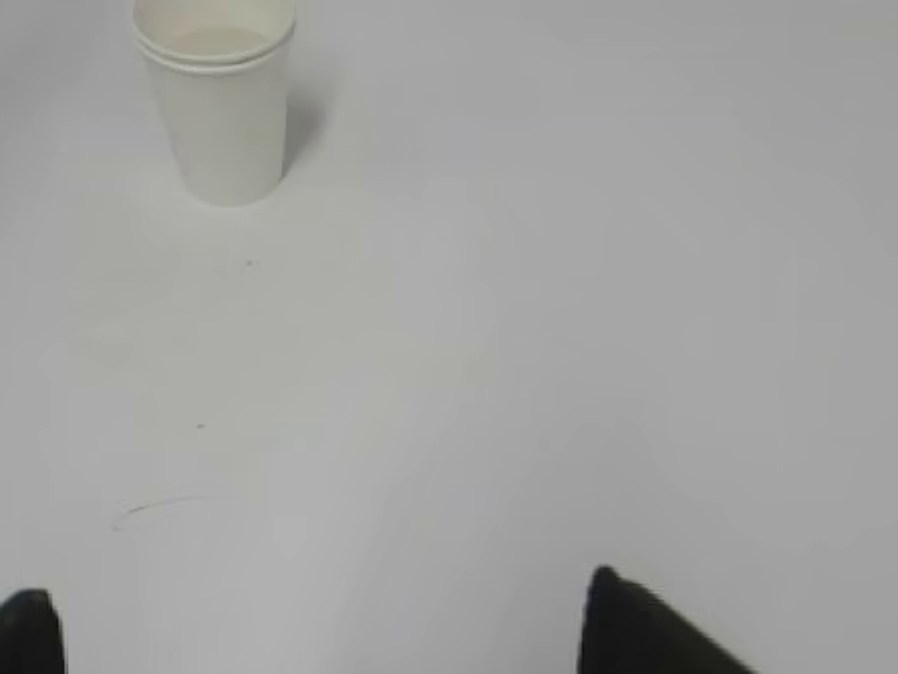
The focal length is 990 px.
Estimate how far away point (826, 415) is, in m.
0.422
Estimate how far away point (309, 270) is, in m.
0.472
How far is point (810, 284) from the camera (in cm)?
46.5
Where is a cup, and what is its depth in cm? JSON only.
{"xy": [216, 55], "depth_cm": 42.0}
